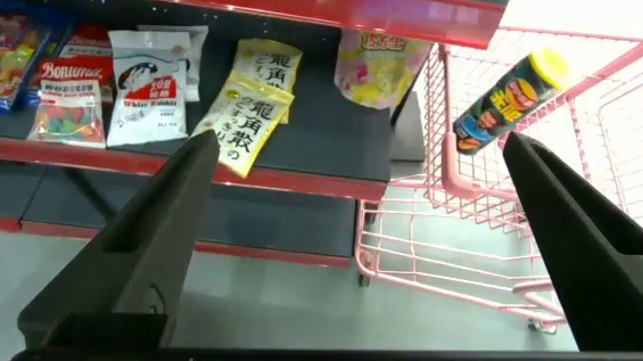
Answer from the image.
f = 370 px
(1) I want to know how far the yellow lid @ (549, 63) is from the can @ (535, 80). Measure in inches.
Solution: approx. 1.0 in
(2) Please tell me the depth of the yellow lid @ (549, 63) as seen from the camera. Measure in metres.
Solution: approx. 0.463 m
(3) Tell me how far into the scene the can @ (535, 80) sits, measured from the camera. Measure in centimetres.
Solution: approx. 47.2 cm
